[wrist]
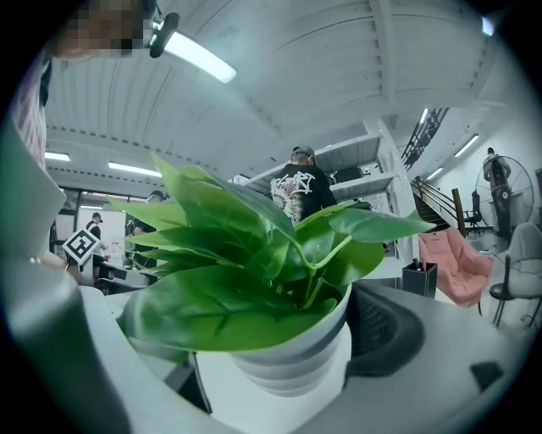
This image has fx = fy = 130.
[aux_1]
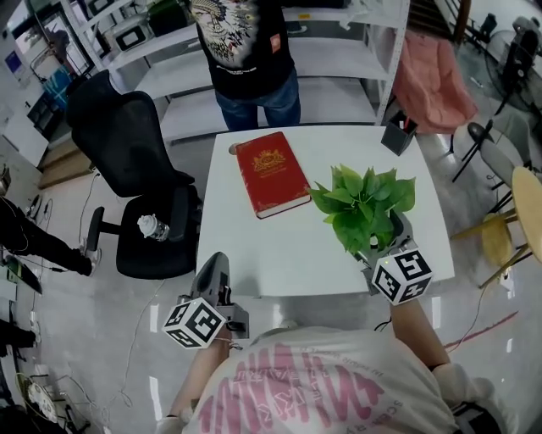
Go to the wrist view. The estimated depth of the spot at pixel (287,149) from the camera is 2.59m.
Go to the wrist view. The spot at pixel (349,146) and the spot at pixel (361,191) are 0.54m apart.
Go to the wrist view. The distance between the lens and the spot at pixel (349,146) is 1.11m.
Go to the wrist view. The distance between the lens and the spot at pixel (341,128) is 1.82m.
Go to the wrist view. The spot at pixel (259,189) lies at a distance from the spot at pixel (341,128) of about 1.80m.
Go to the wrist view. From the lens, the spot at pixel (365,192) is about 1.35m away.
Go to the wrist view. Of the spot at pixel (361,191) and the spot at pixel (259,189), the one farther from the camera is the spot at pixel (259,189).
